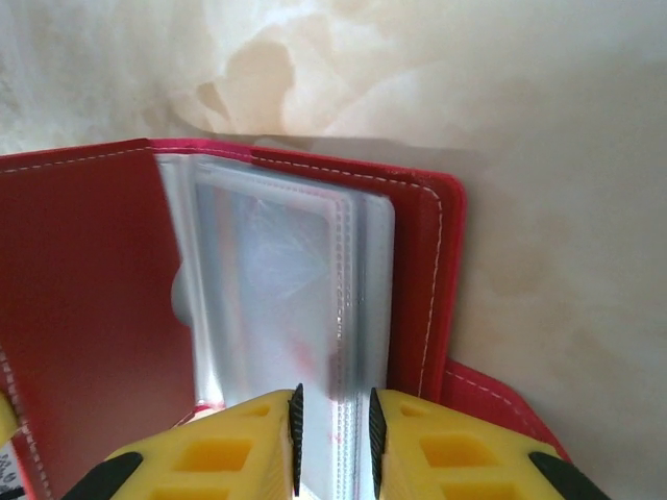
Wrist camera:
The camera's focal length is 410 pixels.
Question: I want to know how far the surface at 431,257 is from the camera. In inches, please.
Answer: Looks like 3.3 in.

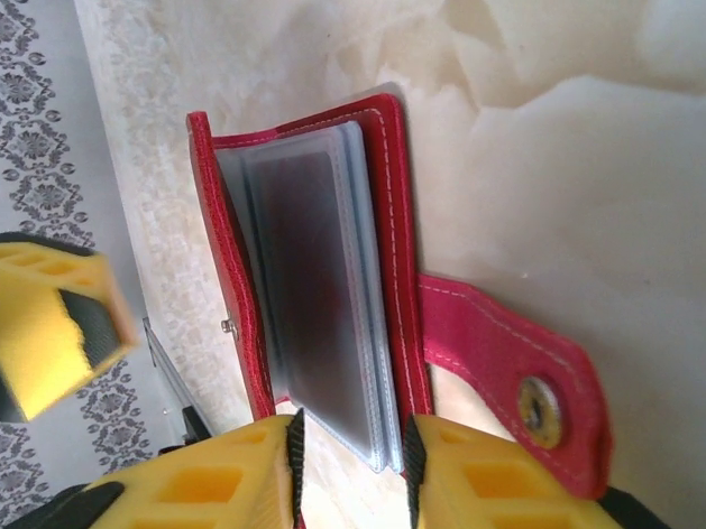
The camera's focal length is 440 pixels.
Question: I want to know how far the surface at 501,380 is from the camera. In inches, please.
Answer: Looks like 3.1 in.

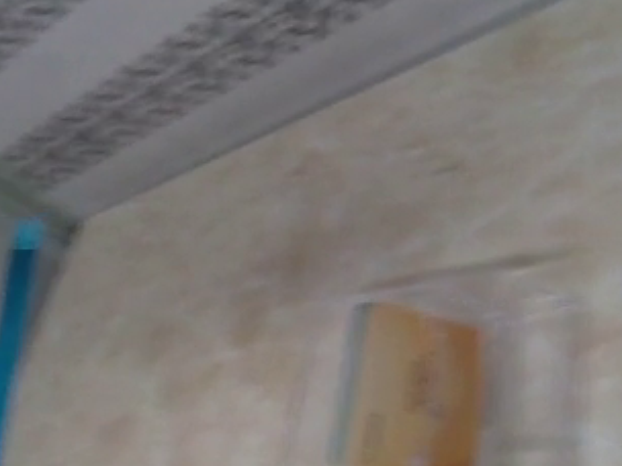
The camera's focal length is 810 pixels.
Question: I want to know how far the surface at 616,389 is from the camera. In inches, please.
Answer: Looks like 13.5 in.

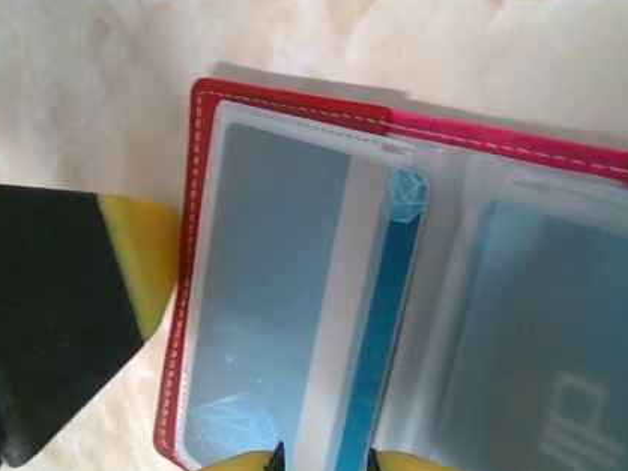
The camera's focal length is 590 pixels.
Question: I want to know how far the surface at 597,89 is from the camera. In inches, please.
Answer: Looks like 3.5 in.

